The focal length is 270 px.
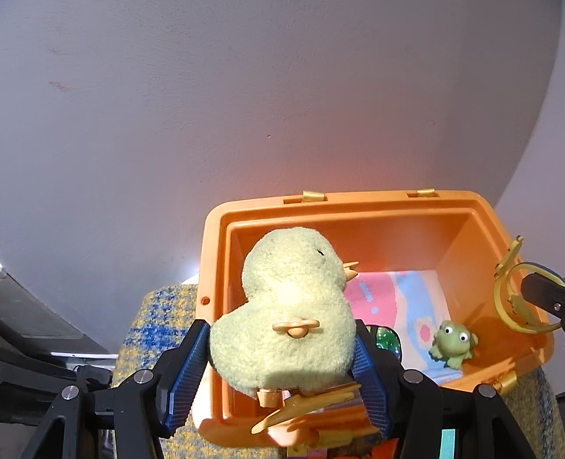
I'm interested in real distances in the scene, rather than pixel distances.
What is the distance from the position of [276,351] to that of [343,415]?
0.082m

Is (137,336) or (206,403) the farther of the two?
(137,336)

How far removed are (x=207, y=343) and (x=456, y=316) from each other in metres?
0.301

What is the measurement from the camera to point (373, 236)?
0.841ft

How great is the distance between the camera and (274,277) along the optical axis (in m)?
0.104

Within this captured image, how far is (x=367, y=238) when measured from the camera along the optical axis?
0.846ft

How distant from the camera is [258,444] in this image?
0.113 meters

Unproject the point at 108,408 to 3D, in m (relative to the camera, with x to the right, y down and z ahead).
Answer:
(-0.051, 0.051, 0.053)

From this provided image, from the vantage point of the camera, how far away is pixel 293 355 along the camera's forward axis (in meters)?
0.082

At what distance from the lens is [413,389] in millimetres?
60

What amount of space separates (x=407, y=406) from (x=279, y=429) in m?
0.093

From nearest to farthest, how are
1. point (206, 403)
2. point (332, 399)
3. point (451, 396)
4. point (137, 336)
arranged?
point (451, 396) → point (332, 399) → point (206, 403) → point (137, 336)

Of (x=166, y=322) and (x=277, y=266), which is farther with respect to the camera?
(x=166, y=322)

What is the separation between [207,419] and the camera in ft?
0.402

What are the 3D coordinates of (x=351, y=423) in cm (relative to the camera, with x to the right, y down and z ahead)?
(4.0, 10.8, 11.9)

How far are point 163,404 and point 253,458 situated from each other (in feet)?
0.739

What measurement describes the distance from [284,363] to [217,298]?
0.341 ft

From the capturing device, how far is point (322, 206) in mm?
228

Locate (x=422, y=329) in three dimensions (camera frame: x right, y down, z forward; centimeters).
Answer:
(16.5, 11.4, 26.7)

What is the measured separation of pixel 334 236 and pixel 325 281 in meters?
0.147

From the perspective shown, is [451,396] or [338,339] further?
[338,339]

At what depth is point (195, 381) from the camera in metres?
0.080

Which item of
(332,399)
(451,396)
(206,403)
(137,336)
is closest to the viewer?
(451,396)
